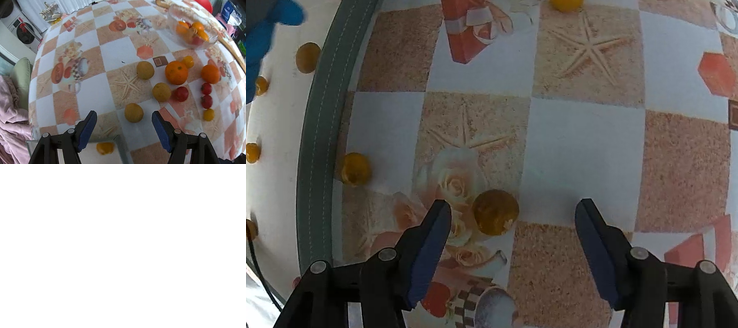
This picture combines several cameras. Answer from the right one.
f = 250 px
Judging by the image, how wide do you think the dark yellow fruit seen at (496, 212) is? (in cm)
Just about 2.2cm.
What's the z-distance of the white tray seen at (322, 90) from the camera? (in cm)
Close to 13.1cm.
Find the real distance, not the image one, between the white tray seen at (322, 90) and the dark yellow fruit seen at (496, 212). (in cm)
~13.8cm
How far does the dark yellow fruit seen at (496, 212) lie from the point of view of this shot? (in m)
Looks like 0.113m.
